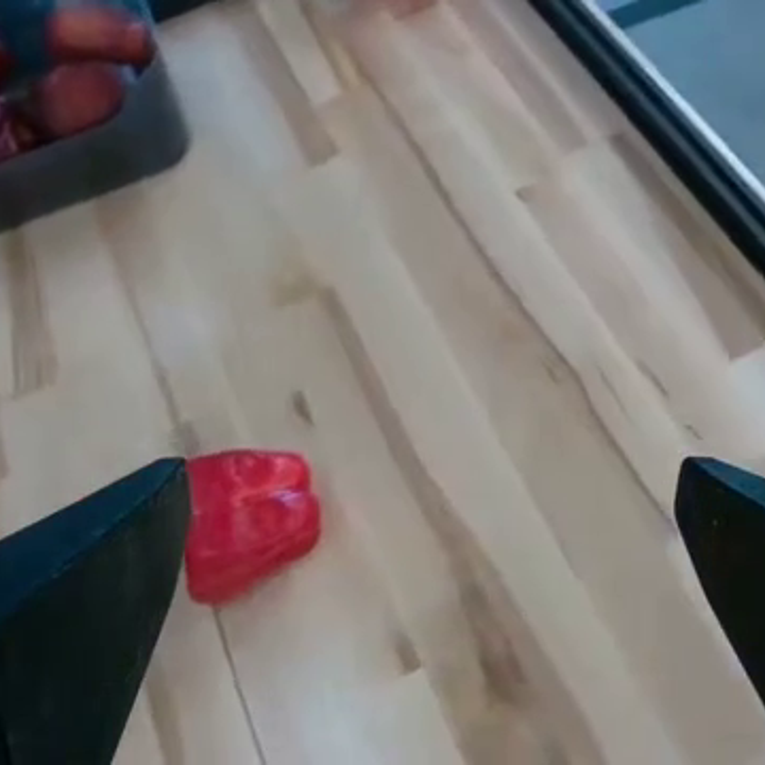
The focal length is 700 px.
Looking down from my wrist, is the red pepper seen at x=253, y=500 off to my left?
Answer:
Yes
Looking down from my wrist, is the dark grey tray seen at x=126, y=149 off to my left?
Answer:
Yes
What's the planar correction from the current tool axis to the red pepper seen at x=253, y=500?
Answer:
7.4 cm left; 11.2 cm down
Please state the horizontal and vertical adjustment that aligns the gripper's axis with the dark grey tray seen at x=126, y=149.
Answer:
18.7 cm left; 4.0 cm up
